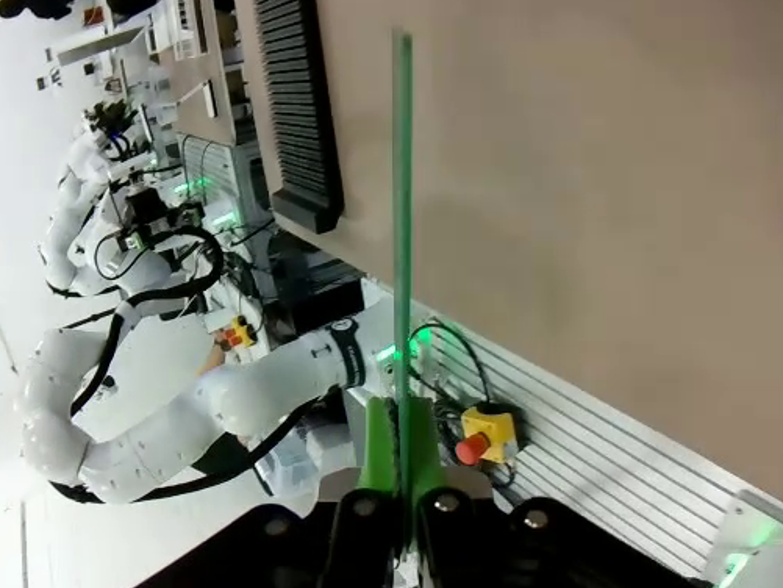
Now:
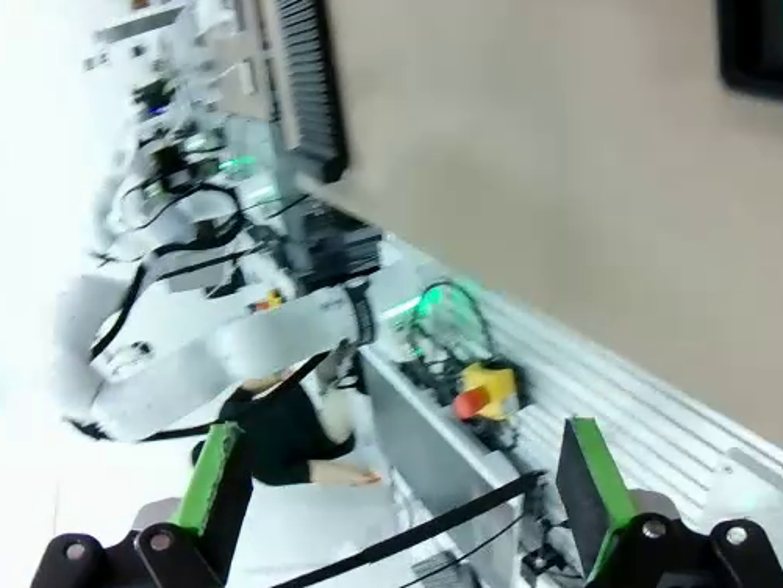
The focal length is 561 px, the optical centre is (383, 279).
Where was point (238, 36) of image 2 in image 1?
[200, 58]
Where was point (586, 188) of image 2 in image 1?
[632, 271]
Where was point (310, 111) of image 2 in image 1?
[297, 155]
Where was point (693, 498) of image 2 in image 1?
[705, 536]
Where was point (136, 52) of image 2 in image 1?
[88, 70]
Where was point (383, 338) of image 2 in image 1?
[372, 380]
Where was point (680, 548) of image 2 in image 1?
on the gripper
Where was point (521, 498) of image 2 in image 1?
hidden
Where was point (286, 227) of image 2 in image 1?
[251, 254]
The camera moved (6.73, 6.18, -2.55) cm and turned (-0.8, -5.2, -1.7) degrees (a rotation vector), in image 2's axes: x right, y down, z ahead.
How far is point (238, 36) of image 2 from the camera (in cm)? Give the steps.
Match in image 1: (200, 58)
Lens distortion: too large to triangulate
Depth ~ 189.0 cm
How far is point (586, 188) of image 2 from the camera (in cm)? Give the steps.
Match in image 1: (632, 271)
Lens distortion: too large to triangulate
Depth ~ 39.1 cm
